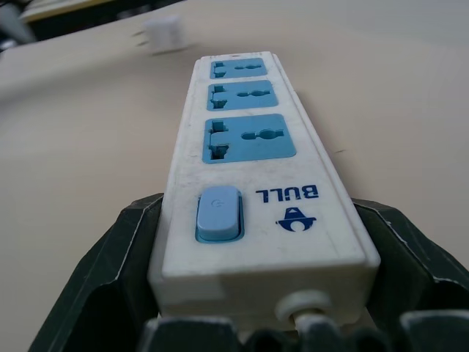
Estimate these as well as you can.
Quick check: width of the switch at column 218, row 213 (cm)?
Answer: 1.2
Of the white charger at column 163, row 34 and the strip at column 249, row 177, which is a longer way from the camera?
Answer: white charger
